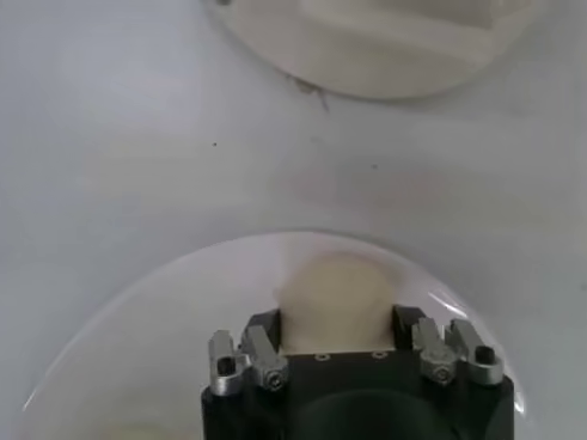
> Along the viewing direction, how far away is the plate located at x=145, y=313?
Looks like 24.3 cm.
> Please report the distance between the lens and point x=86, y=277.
About 25.0 cm from the camera.
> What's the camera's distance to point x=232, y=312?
Point x=232, y=312 sits about 25.0 cm away.
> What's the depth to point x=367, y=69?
About 28.5 cm.
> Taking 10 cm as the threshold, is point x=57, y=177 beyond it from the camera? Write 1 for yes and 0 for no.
1
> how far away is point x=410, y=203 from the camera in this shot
Approximately 29.1 cm.
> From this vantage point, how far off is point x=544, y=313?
Somewhere near 29.4 cm.
